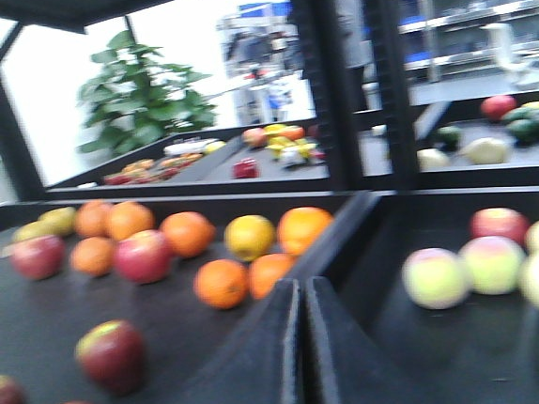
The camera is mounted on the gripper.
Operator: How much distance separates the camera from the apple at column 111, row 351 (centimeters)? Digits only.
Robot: 54.2
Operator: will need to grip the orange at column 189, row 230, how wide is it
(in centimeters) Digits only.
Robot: 9.1
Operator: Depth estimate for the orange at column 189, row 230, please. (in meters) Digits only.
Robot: 0.895
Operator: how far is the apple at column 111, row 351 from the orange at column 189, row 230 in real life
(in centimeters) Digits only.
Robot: 37.2
